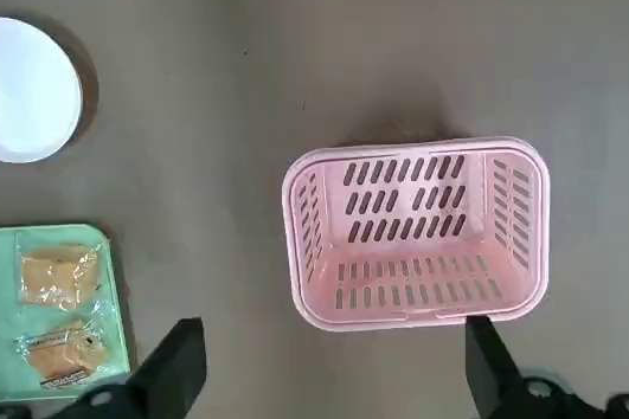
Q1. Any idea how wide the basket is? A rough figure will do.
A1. About 27 cm.

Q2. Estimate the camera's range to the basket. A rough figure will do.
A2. Estimated at 63 cm.

